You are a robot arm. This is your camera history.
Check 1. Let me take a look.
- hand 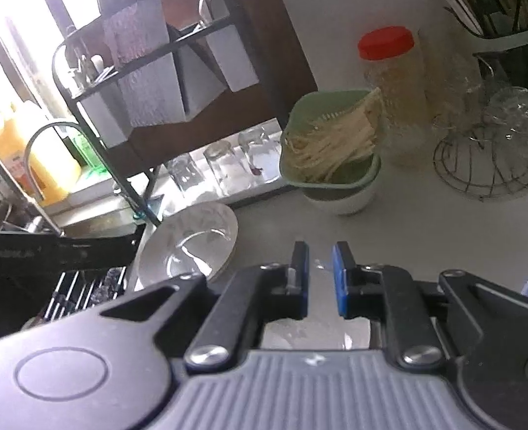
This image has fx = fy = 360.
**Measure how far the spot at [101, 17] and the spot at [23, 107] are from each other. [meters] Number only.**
0.512

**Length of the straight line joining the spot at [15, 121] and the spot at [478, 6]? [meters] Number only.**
0.982

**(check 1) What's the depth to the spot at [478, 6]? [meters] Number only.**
0.398

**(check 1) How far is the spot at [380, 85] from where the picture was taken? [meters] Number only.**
0.495

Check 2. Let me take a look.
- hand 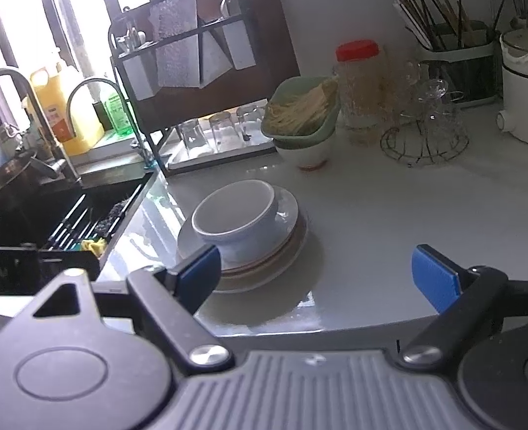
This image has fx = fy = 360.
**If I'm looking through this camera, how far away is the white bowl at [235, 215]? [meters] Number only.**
0.524

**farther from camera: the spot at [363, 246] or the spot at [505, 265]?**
spot at [363, 246]

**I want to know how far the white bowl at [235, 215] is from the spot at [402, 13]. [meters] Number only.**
0.495

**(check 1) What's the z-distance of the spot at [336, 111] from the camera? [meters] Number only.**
0.457

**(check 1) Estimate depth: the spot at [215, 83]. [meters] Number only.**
0.477

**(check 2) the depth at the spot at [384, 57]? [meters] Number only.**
0.653

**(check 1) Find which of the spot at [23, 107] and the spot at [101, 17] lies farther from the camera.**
spot at [23, 107]

